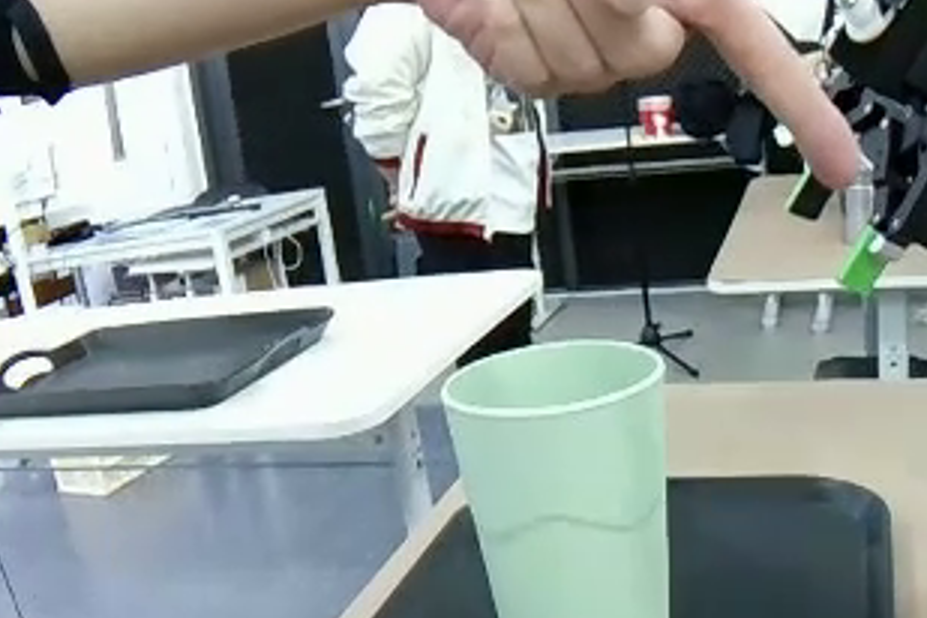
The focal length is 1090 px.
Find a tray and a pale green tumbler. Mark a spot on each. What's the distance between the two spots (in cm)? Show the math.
Tray: pixel (190, 364), depth ≈ 110.5 cm
Pale green tumbler: pixel (559, 427), depth ≈ 38.3 cm
Offset in the image plane ≈ 44.3 cm
Depth offset = 110.5 - 38.3 = 72.2 cm
Straight-line distance = sqrt(offset in the image plane^2 + depth offset^2) = sqrt(44.3^2 + 72.2^2) = 84.7 cm
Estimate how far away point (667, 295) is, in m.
4.950
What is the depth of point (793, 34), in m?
0.528
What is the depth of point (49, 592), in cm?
264.8
